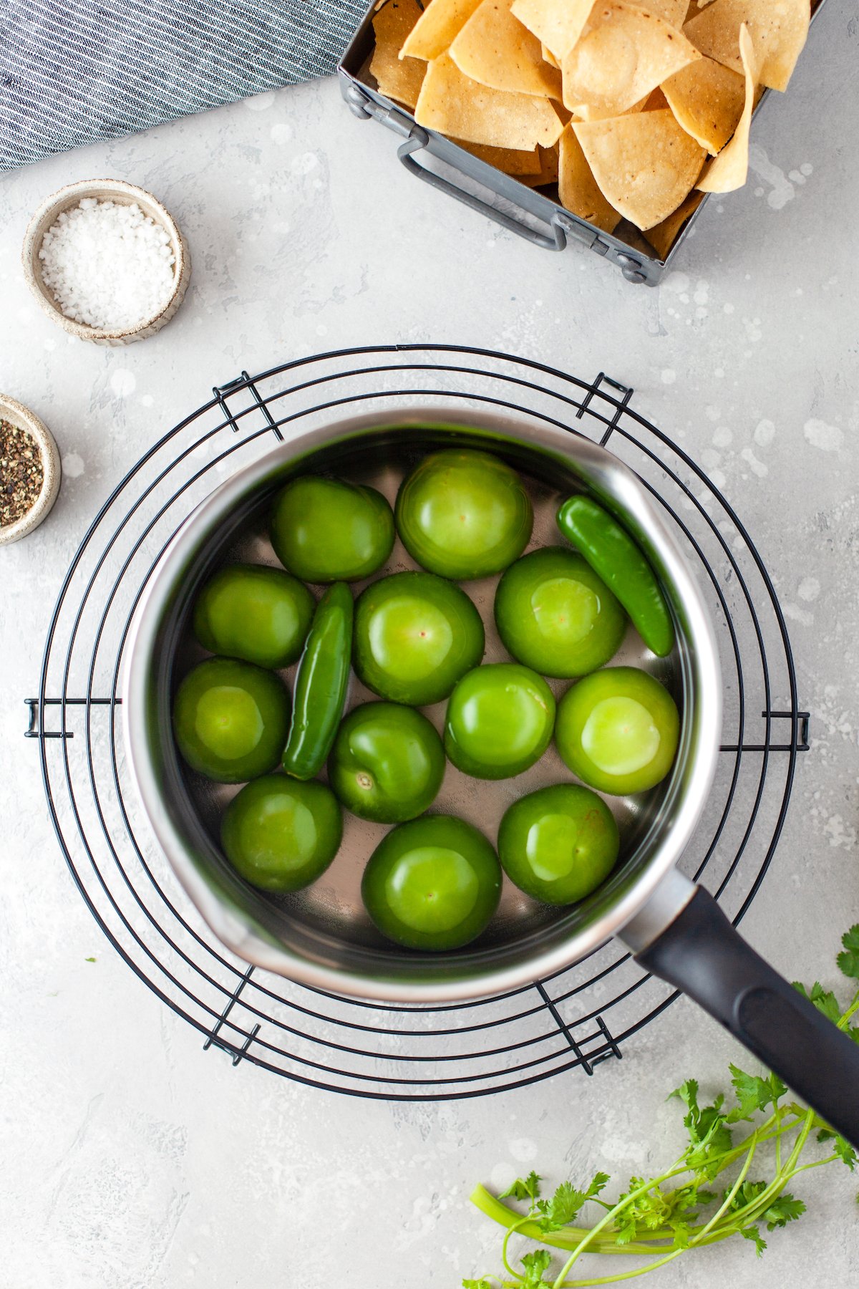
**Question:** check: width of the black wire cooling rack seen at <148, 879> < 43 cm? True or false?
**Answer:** true

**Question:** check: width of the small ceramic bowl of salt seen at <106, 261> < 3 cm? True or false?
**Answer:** false

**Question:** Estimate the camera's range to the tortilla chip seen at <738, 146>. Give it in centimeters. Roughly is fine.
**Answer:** Depth: 46 cm.

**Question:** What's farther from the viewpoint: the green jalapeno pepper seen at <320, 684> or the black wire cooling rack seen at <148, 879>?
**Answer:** The black wire cooling rack is deeper.

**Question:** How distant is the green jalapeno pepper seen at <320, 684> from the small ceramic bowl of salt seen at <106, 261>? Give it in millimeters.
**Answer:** 192 mm

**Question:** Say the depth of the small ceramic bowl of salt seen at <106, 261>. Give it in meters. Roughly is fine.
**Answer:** Around 0.52 m.

